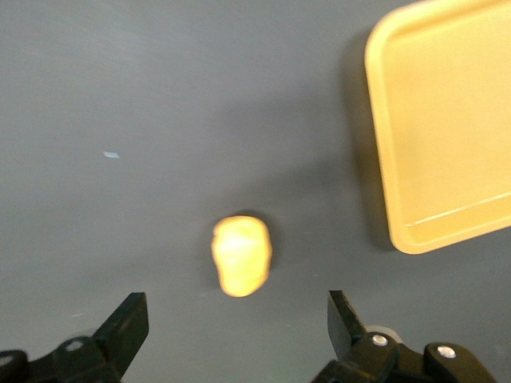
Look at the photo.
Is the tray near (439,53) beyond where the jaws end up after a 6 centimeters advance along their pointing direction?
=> yes
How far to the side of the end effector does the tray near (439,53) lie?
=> right by 19.2 centimeters
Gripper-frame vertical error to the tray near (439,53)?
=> up by 19.1 centimeters
